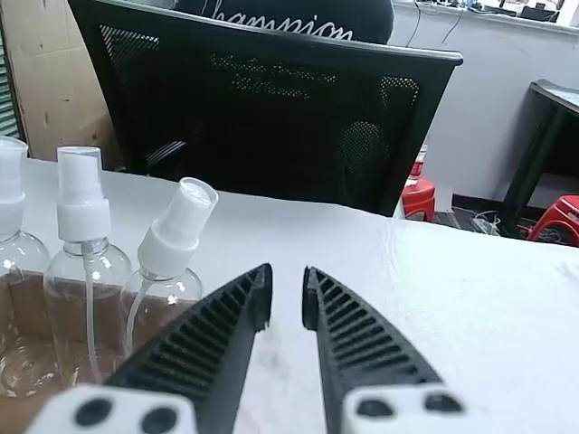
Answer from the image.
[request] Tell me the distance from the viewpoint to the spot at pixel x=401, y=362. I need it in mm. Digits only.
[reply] 90
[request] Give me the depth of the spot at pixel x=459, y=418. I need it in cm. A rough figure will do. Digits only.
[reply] 7
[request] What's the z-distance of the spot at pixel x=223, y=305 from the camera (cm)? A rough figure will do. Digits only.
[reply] 11
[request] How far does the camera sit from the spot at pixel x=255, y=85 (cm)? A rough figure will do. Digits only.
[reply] 49
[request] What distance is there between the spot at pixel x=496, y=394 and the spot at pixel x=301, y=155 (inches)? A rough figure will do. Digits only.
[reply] 15
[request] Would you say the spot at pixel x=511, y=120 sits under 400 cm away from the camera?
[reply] yes
